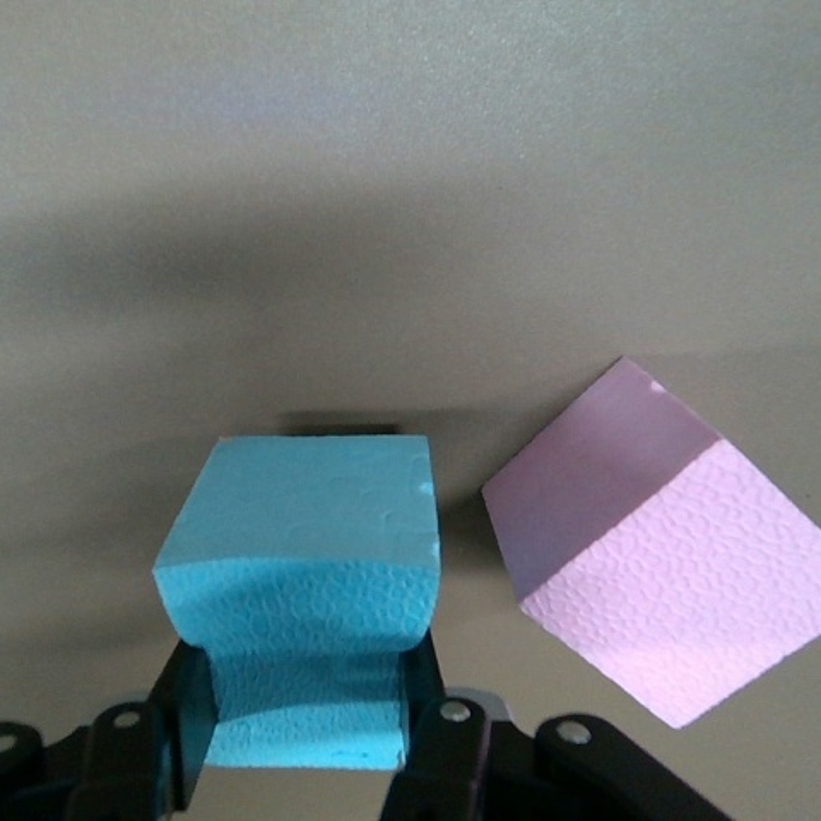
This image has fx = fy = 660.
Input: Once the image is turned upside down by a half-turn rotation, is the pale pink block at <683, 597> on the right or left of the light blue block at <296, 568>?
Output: left
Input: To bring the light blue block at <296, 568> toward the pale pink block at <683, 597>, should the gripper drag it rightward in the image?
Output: yes
